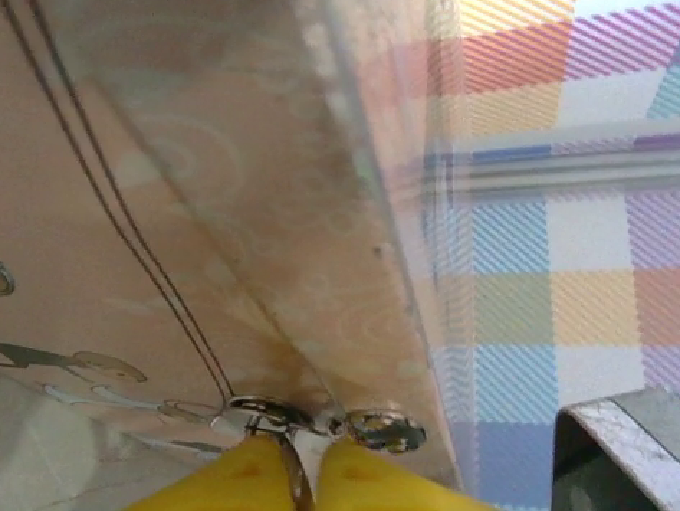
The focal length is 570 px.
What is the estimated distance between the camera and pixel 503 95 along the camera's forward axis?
1.899 feet

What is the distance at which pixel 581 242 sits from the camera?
0.691 m

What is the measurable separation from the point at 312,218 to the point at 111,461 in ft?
0.370

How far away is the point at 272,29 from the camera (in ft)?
0.136

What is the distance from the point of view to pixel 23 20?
4.1 centimetres

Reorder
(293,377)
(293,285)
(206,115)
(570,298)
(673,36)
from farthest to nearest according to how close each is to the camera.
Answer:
1. (570,298)
2. (673,36)
3. (293,377)
4. (293,285)
5. (206,115)

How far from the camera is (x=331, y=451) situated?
85 mm

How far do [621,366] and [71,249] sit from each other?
2.233 ft

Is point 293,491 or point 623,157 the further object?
point 623,157

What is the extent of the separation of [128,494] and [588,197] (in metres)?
0.674

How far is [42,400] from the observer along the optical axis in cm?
11.7

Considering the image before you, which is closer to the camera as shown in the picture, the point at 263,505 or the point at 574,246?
the point at 263,505

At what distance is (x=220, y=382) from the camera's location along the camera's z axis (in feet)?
0.320

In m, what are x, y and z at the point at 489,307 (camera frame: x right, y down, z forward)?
(0.179, 0.063, 0.694)

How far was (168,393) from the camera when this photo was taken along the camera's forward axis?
107mm

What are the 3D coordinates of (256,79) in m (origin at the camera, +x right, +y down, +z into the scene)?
(-0.007, -0.014, 0.045)

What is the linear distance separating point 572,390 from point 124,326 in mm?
649

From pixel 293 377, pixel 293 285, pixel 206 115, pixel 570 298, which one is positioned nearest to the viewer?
pixel 206 115

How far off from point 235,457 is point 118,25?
6.2 cm

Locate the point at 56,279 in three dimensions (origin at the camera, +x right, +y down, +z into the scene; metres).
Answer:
(-0.038, 0.003, 0.072)

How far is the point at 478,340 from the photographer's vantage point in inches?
26.99

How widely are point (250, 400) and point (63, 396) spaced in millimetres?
45

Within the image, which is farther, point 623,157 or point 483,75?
point 623,157
